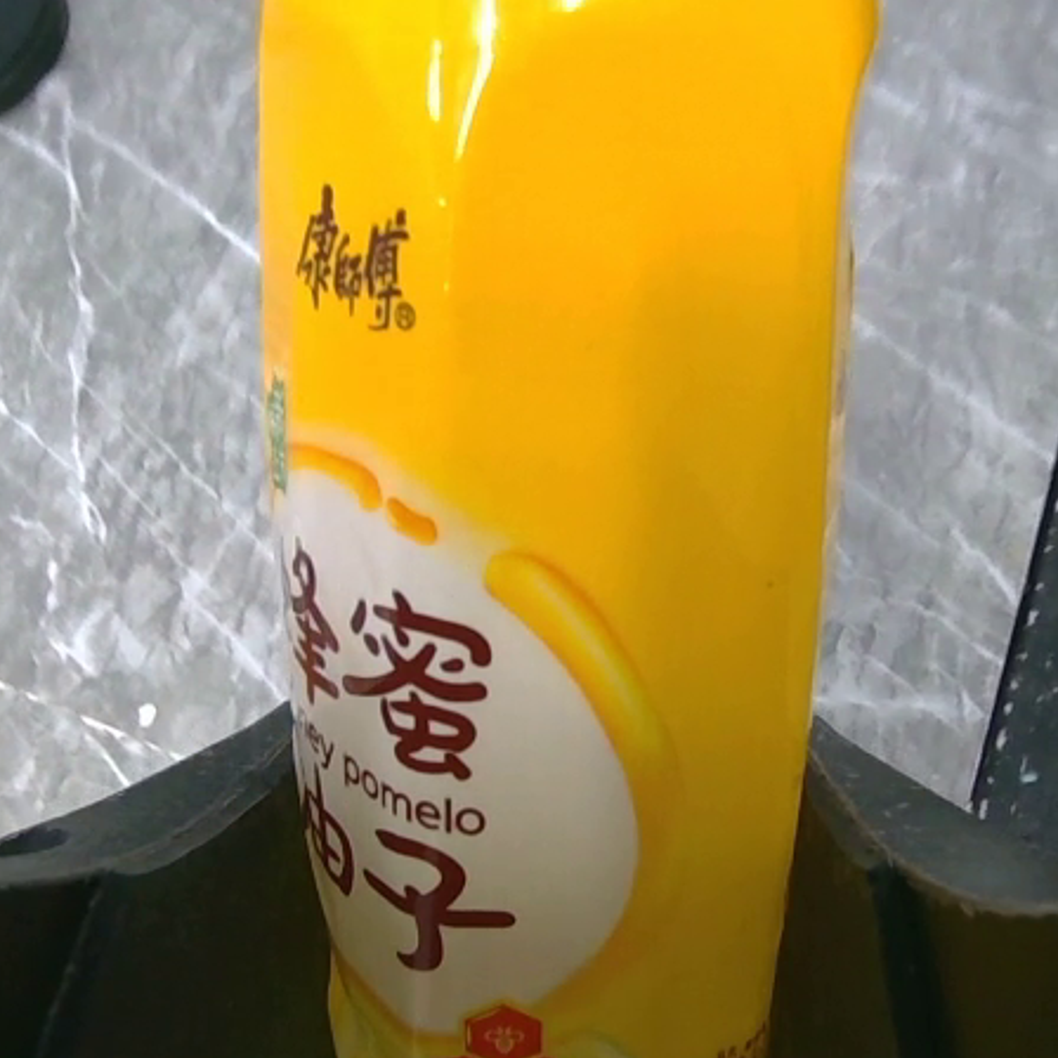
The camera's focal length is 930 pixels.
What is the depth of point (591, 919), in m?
0.077
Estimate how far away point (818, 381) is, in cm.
6.7
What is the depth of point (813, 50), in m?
0.058
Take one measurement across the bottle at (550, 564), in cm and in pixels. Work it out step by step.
Real span ~ 4.4 cm
Opposite edges: (284, 564), (823, 564)
Apparent span = 823 - 284 = 539 px
